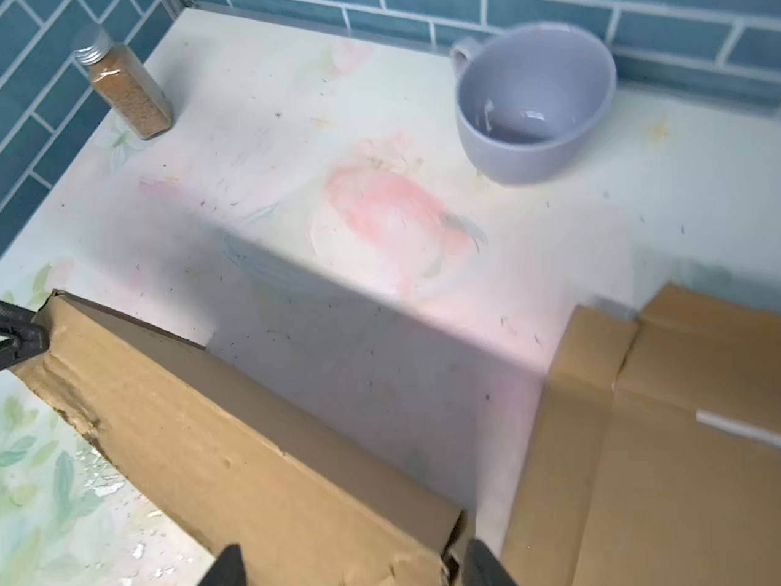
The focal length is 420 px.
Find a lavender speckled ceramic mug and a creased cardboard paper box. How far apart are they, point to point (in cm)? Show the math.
Lavender speckled ceramic mug: pixel (536, 82), depth ≈ 37.3 cm
Creased cardboard paper box: pixel (352, 540), depth ≈ 17.0 cm
Difference across the image ≈ 33.1 cm
Depth difference = 37.3 - 17.0 = 20.3 cm
Total distance = sqrt(difference across the image^2 + depth difference^2) = sqrt(33.1^2 + 20.3^2) = 38.8 cm
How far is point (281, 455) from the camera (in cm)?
19.2
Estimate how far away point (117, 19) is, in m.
0.62
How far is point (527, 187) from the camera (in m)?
0.39
